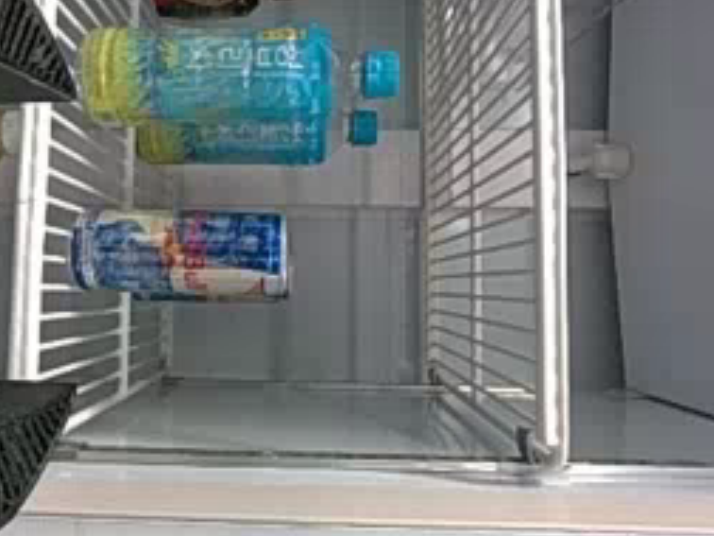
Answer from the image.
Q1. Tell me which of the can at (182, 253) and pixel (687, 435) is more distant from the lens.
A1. Pixel (687, 435)

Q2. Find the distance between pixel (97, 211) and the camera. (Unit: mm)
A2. 376 mm

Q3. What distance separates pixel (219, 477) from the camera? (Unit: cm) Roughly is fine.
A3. 33 cm

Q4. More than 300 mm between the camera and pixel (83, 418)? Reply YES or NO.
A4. YES

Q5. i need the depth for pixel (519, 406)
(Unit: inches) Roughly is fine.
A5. 17 in

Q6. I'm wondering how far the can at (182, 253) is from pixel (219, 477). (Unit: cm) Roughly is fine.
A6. 13 cm

